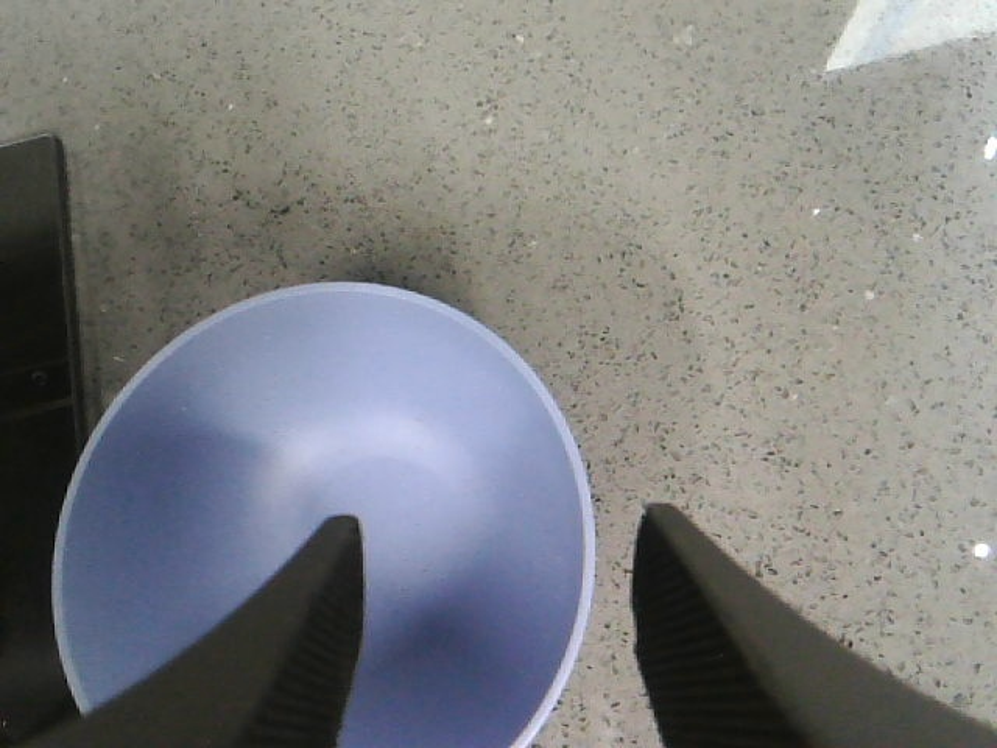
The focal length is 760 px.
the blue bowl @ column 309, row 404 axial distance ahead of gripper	6.1 in
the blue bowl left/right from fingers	left 2.7 in
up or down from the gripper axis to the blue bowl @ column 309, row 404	down
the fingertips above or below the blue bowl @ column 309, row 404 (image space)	below
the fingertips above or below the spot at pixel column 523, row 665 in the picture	above
